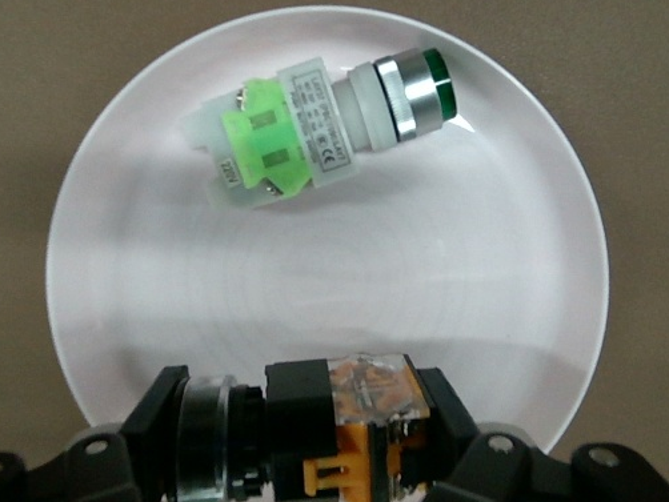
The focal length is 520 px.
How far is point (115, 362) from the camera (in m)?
0.184
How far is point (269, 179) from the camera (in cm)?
15.4
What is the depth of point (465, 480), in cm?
9.3
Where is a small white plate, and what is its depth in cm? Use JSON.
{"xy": [457, 254], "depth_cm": 18.1}
